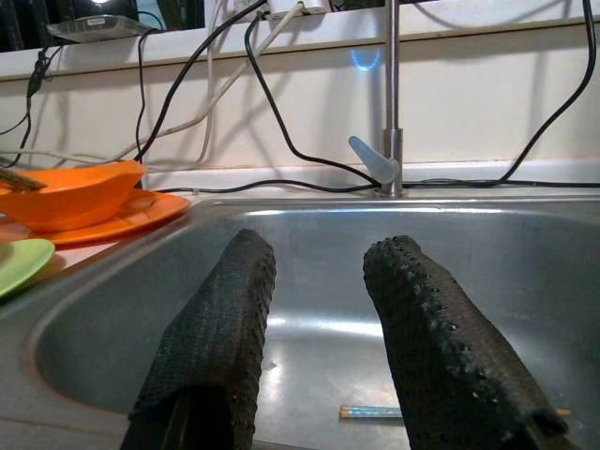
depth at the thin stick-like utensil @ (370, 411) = 14.9in.
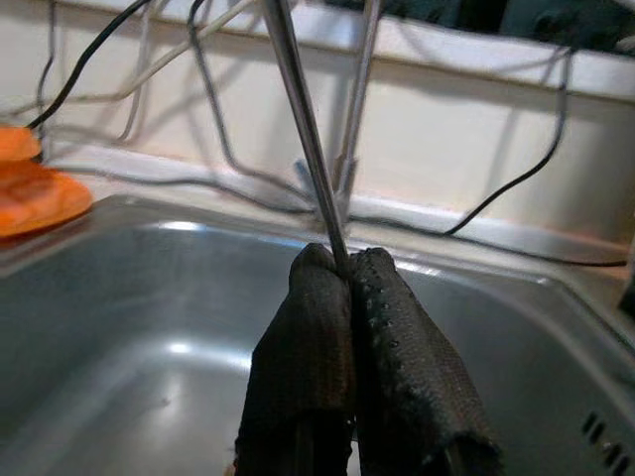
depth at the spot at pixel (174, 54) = 16.1in.
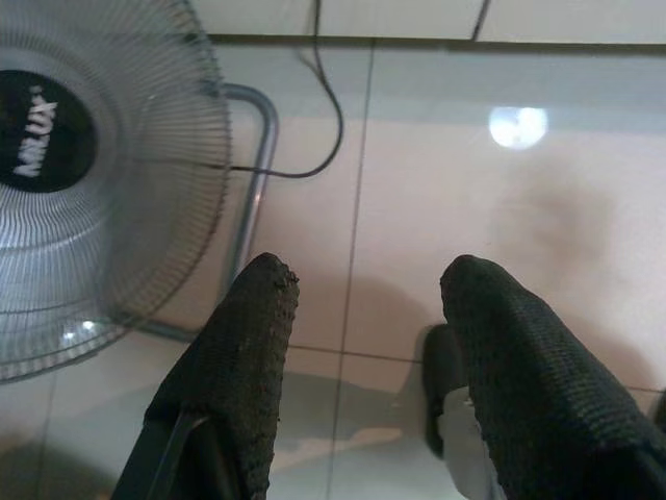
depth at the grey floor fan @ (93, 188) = 14.6in.
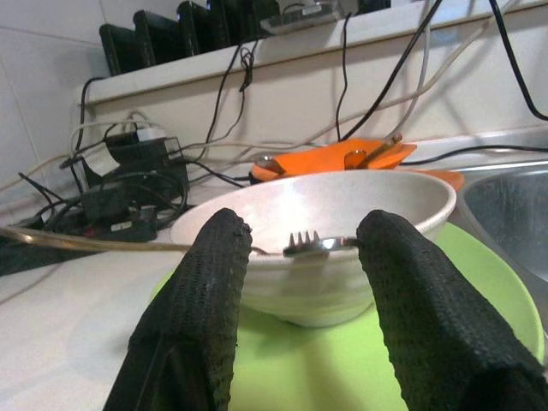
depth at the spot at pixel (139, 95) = 26.8in.
